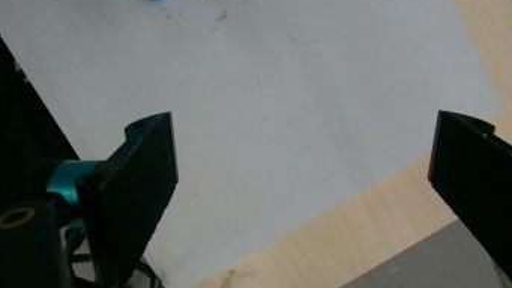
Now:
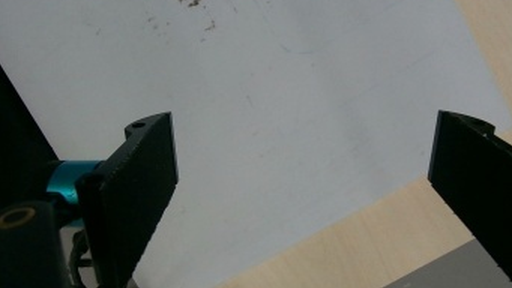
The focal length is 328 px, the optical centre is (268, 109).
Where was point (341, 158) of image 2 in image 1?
[345, 141]
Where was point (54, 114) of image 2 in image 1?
[68, 103]
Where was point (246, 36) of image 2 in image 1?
[256, 26]
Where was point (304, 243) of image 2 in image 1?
[310, 223]
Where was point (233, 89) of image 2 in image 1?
[244, 77]
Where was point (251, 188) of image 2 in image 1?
[261, 171]
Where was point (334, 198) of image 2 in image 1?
[339, 179]
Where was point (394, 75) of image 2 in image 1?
[394, 63]
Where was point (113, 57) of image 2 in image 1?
[126, 46]
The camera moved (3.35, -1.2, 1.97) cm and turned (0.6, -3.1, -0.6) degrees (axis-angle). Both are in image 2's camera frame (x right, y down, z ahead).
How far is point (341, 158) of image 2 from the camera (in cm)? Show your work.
In image 1: (345, 141)
Lens distortion: small
Corrected for the turn = (345, 141) rotated by (-0.6, 3.1, 0.6) degrees = (364, 146)
Disparity in x = 364 - 341 = 23 px
Pixels from centre = 364 - 268 = 96 px
Depth = (focal length * move right - pixels from centre * move ahead) / disparity = (328 * 3.35 - 96 * 1.97) / 23 = (1098.8 - 189.12) / 23 = 909.68 / 23 = 39.6 cm
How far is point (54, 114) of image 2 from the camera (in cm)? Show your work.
In image 1: (68, 103)
Lens distortion: small
Corrected for the turn = (68, 103) rotated by (-0.6, 3.1, 0.6) degrees = (92, 105)
Disparity in x = 92 - 54 = 38 px
Pixels from centre = 92 - 268 = -176 px
Depth = (focal length * move right - pixels from centre * move ahead) / disparity = (328 * 3.35 - (-176) * 1.97) / 38 = (1098.8 - (-346.72)) / 38 = 1445.52 / 38 = 38.0 cm
